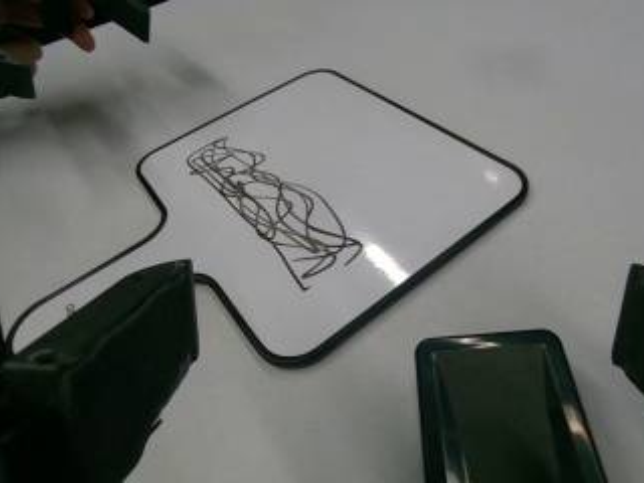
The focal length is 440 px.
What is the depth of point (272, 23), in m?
0.430
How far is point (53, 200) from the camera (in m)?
0.287
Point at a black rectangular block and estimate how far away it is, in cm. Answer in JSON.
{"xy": [508, 413], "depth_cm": 13.1}
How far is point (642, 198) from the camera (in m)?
0.213
